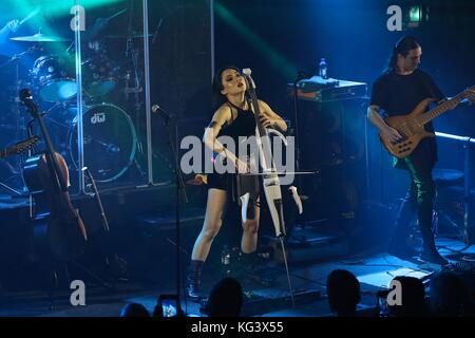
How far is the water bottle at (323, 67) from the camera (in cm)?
1564.6
